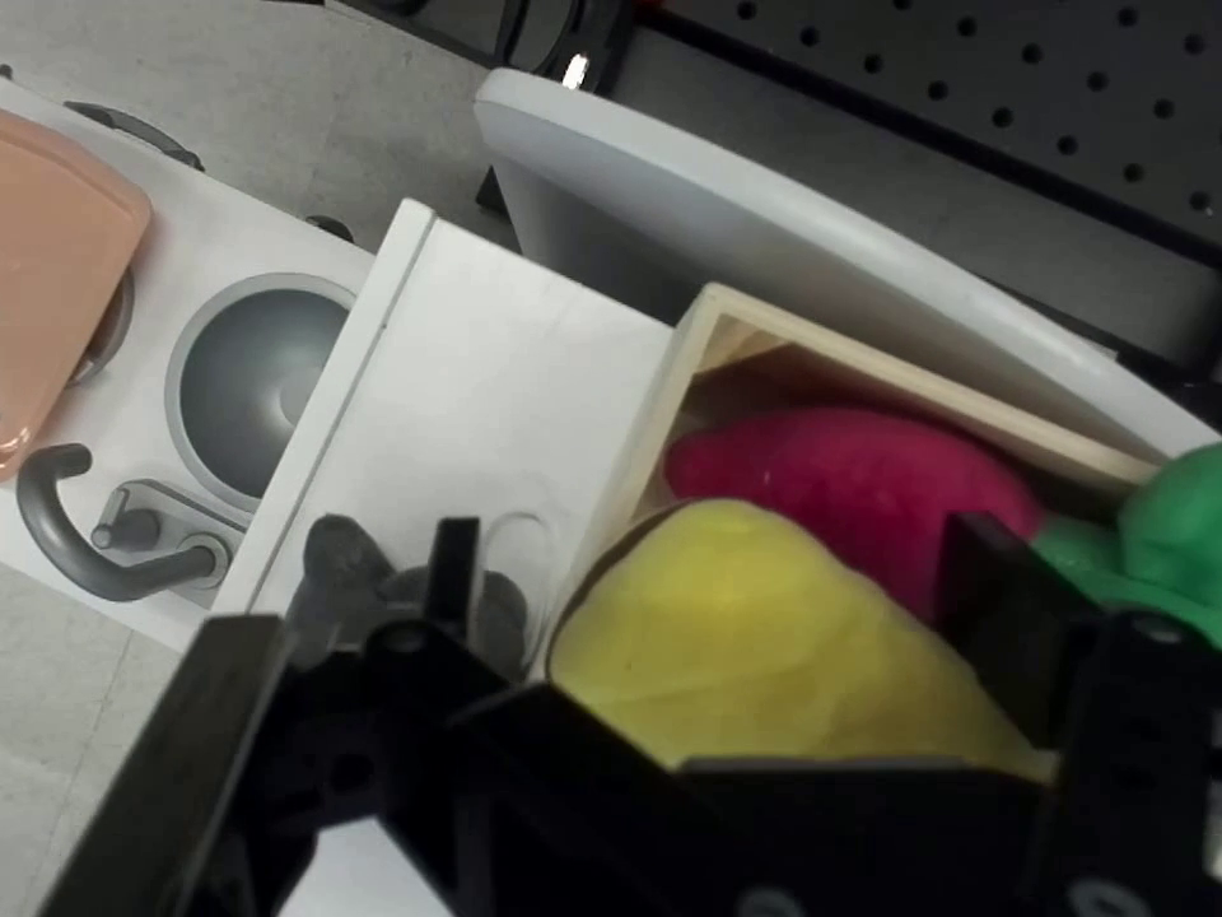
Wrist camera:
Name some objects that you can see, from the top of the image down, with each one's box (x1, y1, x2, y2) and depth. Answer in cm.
- wooden box: [558, 285, 1156, 611], 17.8 cm
- red plush toy: [664, 408, 1043, 623], 17.2 cm
- yellow plush toy: [549, 501, 1049, 778], 13.7 cm
- gray plush toy: [286, 515, 527, 681], 21.3 cm

